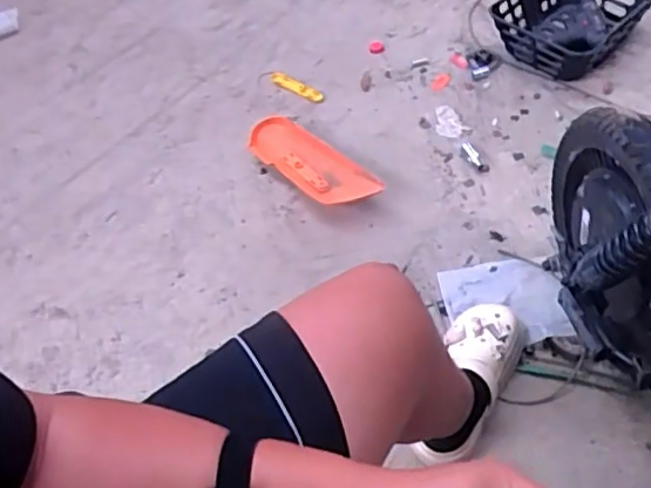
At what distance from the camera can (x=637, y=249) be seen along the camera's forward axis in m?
0.662

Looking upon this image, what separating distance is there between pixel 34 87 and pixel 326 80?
0.756 m

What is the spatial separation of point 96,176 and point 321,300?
3.461 ft

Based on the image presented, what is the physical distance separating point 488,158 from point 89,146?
893 mm

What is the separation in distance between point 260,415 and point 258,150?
958 millimetres

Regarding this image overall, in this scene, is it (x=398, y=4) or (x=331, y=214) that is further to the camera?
(x=398, y=4)

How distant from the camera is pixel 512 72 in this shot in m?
1.529

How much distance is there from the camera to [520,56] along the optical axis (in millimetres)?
1531

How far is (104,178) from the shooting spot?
147.5 centimetres

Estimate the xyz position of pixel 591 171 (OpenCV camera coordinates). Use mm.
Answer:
(392, -106, 940)

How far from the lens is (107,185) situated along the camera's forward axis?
146.4cm

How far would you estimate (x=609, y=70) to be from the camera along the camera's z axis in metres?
1.508

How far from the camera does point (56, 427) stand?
17.00 inches

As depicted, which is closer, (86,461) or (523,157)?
(86,461)

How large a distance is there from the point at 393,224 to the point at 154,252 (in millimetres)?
480

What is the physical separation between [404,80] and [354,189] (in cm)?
39.8

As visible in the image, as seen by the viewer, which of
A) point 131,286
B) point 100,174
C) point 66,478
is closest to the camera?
point 66,478

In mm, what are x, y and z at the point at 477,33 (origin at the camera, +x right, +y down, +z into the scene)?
(410, -565, 1732)

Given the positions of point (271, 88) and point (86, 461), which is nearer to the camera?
point (86, 461)

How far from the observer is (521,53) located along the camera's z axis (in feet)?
5.031

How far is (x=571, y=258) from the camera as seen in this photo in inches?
35.68

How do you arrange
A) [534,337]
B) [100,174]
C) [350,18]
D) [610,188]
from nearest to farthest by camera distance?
[610,188], [534,337], [100,174], [350,18]

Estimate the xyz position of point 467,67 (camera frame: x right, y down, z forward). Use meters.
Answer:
(0.344, -0.427, 1.565)
